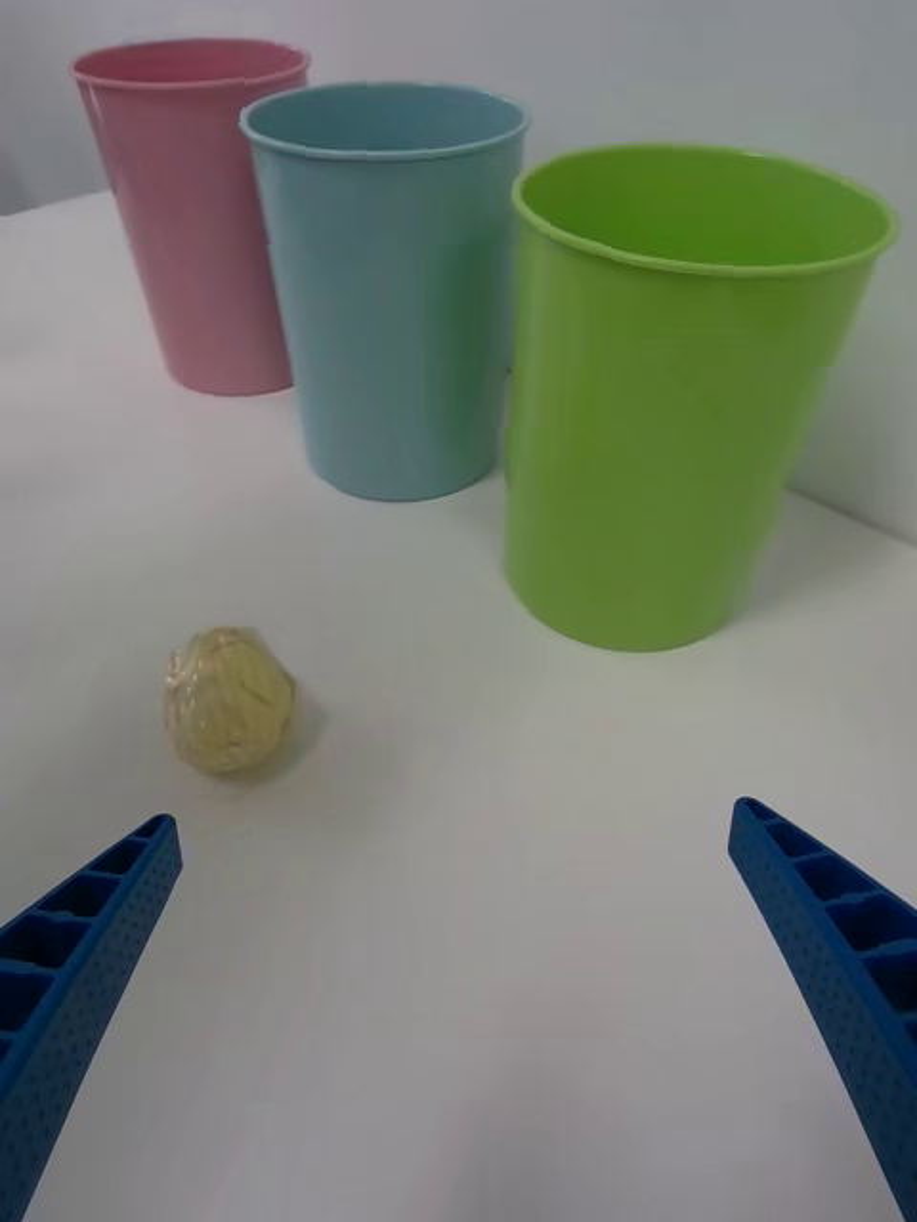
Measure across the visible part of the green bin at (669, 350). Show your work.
True size: about 26.1 cm
Edge pixels: (692, 640), (707, 148)
Size in pixels = sqrt((707 - 692)^2 + (640 - 148)^2) = 492 px
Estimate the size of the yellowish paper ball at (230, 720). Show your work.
True size: about 6.9 cm
Edge pixels: (230, 629), (230, 772)
Size in pixels = 772 - 629 = 143 px
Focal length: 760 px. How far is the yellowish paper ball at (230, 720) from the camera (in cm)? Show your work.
Distance from the camera = focal length * true size / size in pixels = 760 * 6.9 / 143 = 36.7 cm
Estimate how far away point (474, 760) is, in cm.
38.7
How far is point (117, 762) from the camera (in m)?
0.384
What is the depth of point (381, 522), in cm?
51.7
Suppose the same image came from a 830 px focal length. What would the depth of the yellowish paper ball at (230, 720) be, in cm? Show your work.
Distance from the camera = focal length * true size / size in pixels = 830 * 6.9 / 143 = 40.0 cm
